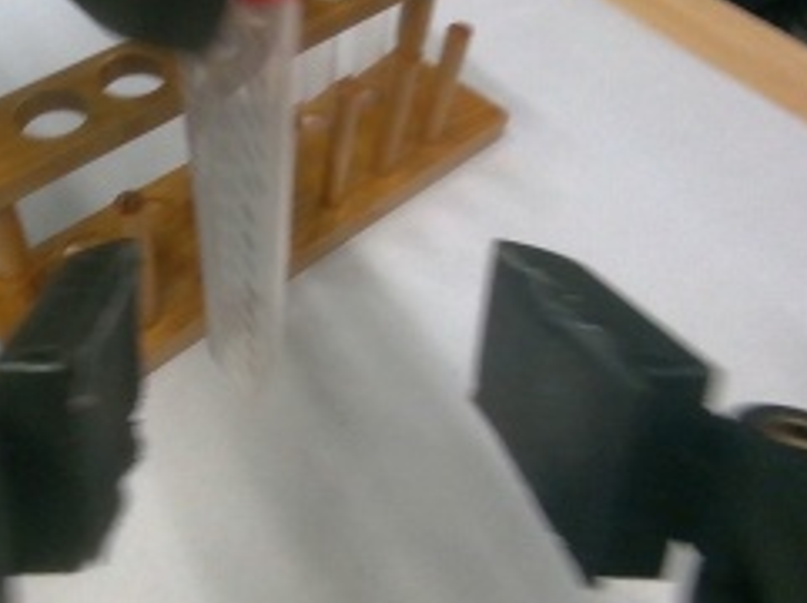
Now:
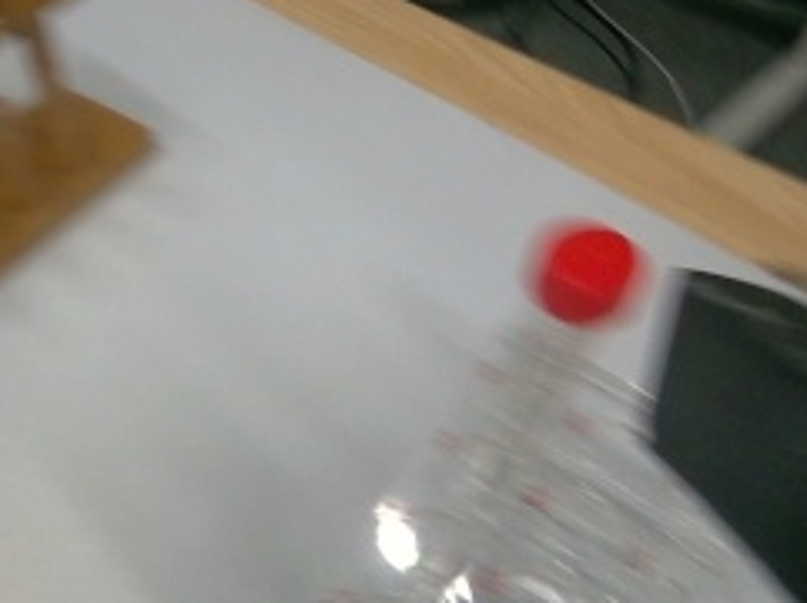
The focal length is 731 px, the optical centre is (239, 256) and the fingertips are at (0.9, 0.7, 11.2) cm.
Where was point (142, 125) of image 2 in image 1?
[497, 107]
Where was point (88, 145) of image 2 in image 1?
[445, 118]
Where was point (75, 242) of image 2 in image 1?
[426, 217]
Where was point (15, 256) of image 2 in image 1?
[371, 220]
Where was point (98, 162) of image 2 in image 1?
[455, 138]
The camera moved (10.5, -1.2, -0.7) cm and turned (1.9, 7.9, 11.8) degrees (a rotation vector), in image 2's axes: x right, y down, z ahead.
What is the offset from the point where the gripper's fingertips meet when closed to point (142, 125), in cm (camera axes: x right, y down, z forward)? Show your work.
Match in image 1: (497, 107)
Lens distortion: small
With the camera's turn undone = (497, 107) rotated by (-1.9, -7.9, -11.8) degrees = (356, 99)
Parallax in x = 356 - 142 = 214 px
Pixels from centre = 356 - 239 = 117 px
Depth = (focal length × move right - pixels from centre × move ahead) / parallax = (731 × 10.5 - 117 × (-0.7)) / 214 = (7675.5 - (-81.9)) / 214 = 7757.4 / 214 = 36.2 cm
Right of the camera = (x - centre x) × depth / focal length = (142 - 239) × 36.2 / 731 = -4.8 cm
Down from the camera = (y - centre y) × depth / focal length = (125 - 256) × 36.2 / 731 = -6.5 cm
From the fingertips = (right, down, depth) - fingertips = (-4.8, -6.5, 36.2) - (0.9, 0.7, 11.2) = (-5.7, -7.2, 25.0) cm
Would the fingertips close on that exact spot? no
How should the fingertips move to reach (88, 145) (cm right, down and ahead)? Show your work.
Match in image 1: (445, 118)
Lens distortion: small
With the camera's turn undone = (445, 118) rotated by (-1.9, -7.9, -11.8) degrees = (311, 118)
Parallax in x = 311 - 88 = 223 px
Pixels from centre = 311 - 239 = 72 px
Depth = (focal length × move right - pixels from centre × move ahead) / parallax = (731 × 10.5 - 72 × (-0.7)) / 223 = (7675.5 - (-50.4)) / 223 = 7725.9 / 223 = 34.6 cm
Right of the camera = (x - centre x) × depth / focal length = (88 - 239) × 34.6 / 731 = -7.1 cm
Down from the camera = (y - centre y) × depth / focal length = (145 - 256) × 34.6 / 731 = -5.3 cm
From the fingertips = (right, down, depth) - fingertips = (-7.1, -5.3, 34.6) - (0.9, 0.7, 11.2) = (-8.0, -6.0, 23.4) cm
Would the fingertips close on that exact spot? no
